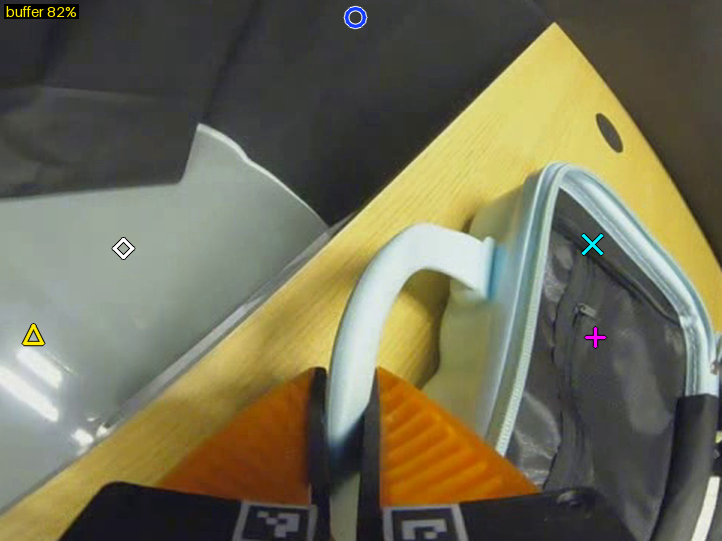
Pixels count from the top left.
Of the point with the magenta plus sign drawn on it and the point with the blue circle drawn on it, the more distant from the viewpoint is the point with the blue circle drawn on it.
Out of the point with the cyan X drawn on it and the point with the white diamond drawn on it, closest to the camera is the point with the cyan X drawn on it.
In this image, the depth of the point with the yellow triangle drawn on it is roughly 67.7cm.
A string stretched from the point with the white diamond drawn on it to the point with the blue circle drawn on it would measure 62.3cm.
